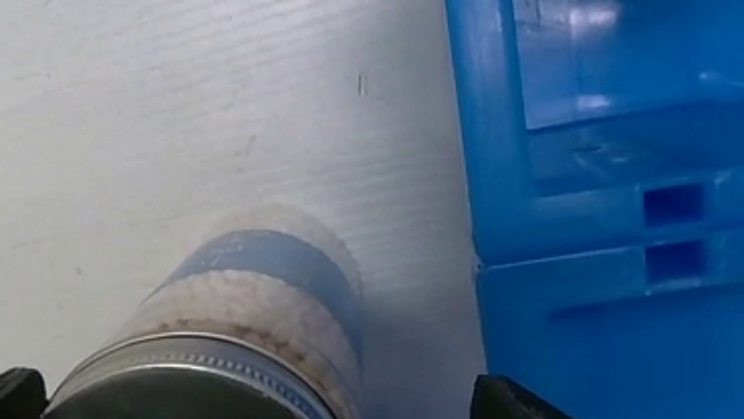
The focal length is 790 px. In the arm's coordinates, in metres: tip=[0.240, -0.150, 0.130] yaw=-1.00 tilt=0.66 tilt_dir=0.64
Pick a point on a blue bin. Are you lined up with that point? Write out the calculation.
Blue bin: pixel (668, 325)
Spot straight below the gripper: (254, 390)
Error right in the picture ≈ 0.124 m
Error up in the picture ≈ -0.016 m (as if seen from straight overhead; perspective puts the point's pixel above the landing spot)
Picture right, in the arm's axes = (cos(yaw), sin(yaw)) = (cos(-1.00), sin(-1.00)) = (0.540, -0.841)
Picture up, in the arm's axes = (-sin(yaw), cos(yaw)) = (0.841, 0.540)
Move = error right × picture right + error up × picture up = 0.124 × (0.540, -0.841) + (-0.016) × (0.841, 0.540) = (0.054, -0.113) m
Target = tip + move = (0.240, -0.150) + (0.054, -0.113) = (0.294, -0.263) m
Length of the move = √(0.054² + (-0.113)²) = 0.125 m
Lined up (within 0.02 m)? 0.125 ≥ 0.02, so no
